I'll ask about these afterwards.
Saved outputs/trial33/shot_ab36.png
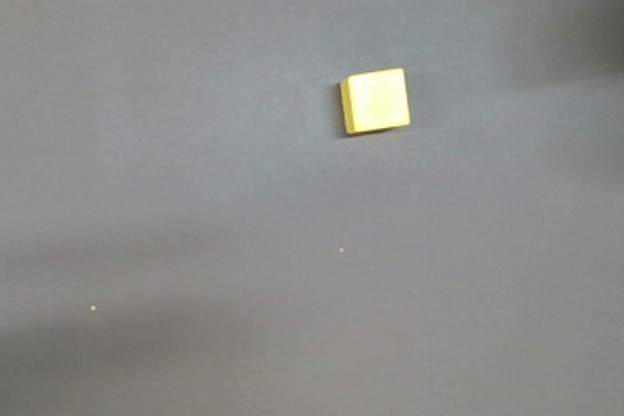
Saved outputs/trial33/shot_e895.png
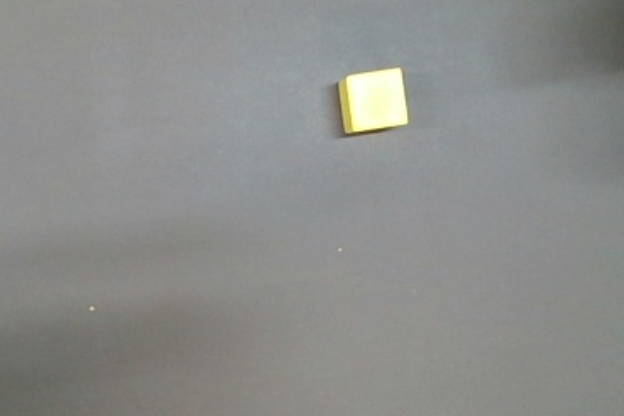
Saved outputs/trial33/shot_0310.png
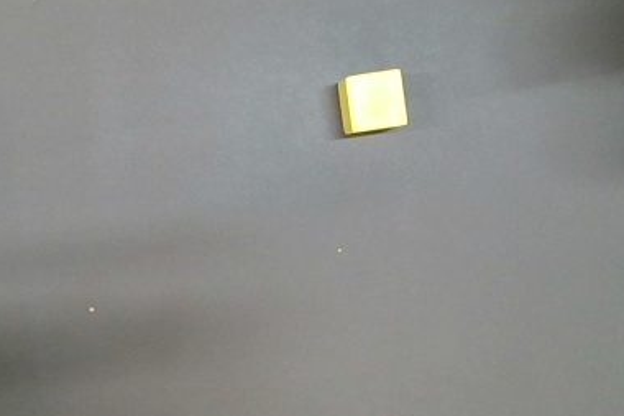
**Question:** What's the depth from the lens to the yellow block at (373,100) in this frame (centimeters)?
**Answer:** roughly 55.3 centimetres

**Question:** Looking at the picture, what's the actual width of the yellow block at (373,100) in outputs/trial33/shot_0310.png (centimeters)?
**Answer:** roughly 5.7 centimetres

